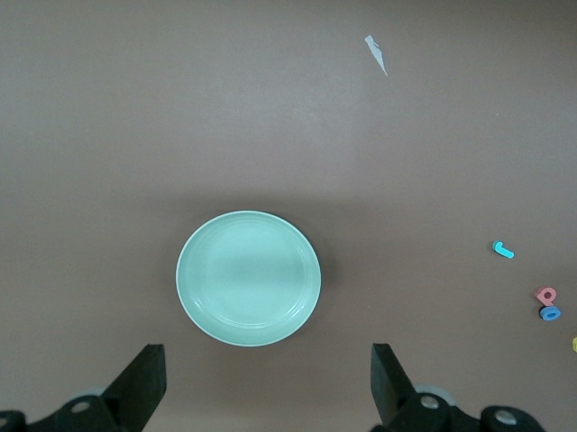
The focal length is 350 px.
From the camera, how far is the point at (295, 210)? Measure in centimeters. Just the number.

48.7

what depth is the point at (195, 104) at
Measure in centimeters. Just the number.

45.6

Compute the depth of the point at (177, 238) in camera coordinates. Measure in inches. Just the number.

19.4

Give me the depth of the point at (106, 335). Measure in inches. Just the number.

20.5

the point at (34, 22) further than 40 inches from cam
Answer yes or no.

No

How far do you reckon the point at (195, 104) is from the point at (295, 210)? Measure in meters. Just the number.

0.193

